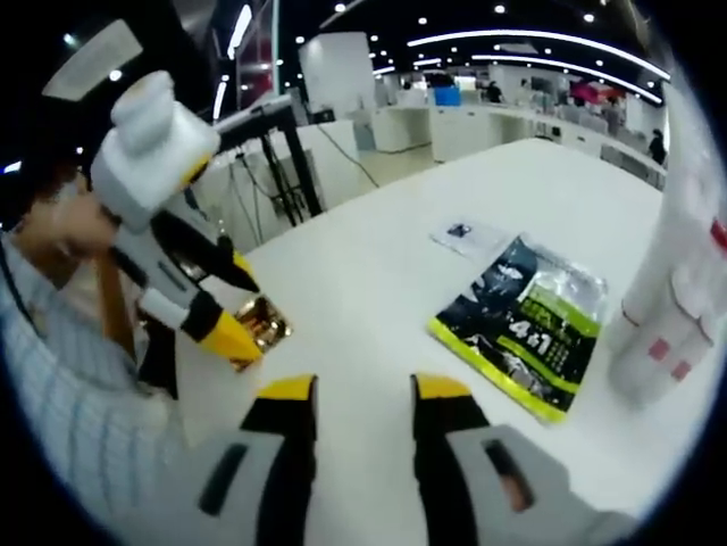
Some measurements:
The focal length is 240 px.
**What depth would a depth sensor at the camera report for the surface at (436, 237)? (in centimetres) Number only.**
25.0

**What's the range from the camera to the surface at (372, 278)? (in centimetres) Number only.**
22.0

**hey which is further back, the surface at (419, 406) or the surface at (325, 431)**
surface at (325, 431)

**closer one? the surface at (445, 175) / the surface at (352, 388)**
surface at (352, 388)

